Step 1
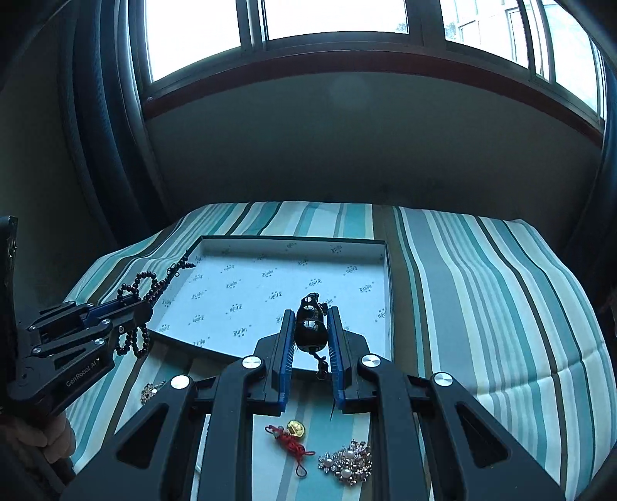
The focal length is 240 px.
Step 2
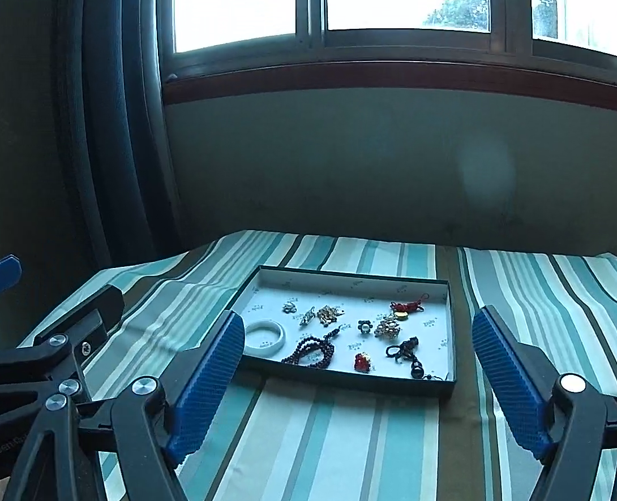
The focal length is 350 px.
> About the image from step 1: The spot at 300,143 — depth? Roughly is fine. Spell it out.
twenty-seven inches
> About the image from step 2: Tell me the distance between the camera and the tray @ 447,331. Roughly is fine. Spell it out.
eighteen inches
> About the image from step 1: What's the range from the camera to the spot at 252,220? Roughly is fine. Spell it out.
twenty-one inches
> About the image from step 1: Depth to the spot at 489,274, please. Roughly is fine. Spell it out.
twelve inches
